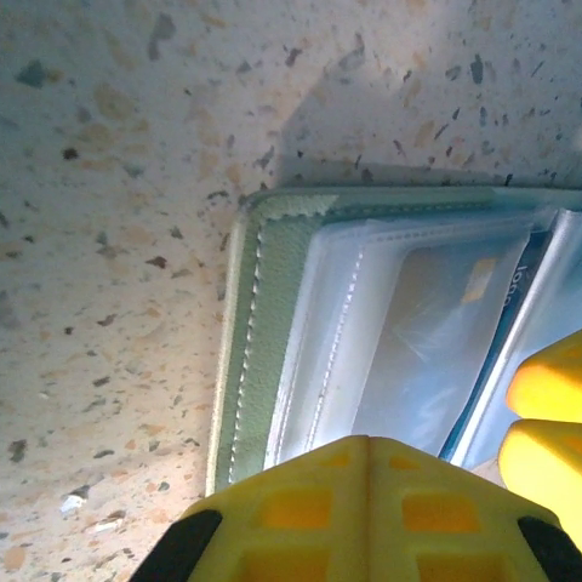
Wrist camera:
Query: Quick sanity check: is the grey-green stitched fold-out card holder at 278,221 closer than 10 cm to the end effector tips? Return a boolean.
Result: True
